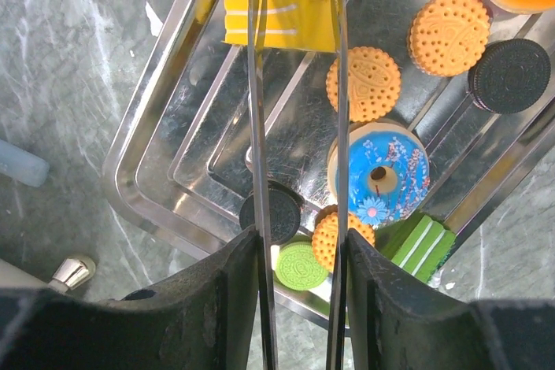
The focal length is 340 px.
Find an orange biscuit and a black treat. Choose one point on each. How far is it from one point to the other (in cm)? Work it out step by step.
Orange biscuit: pixel (449, 33), depth: about 20.7 cm
Black treat: pixel (508, 76), depth: about 21.4 cm
Gap in the image plane: about 4.7 cm
Depth gap = 21.4 - 20.7 = 0.7 cm
Total distance = sqrt(gap in the image plane^2 + depth gap^2) = sqrt(4.7^2 + 0.7^2) = 4.8 cm
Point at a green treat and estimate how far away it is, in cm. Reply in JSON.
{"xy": [300, 271], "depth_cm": 27.4}
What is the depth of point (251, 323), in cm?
12.8
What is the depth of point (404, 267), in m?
0.24
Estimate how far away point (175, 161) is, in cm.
25.5
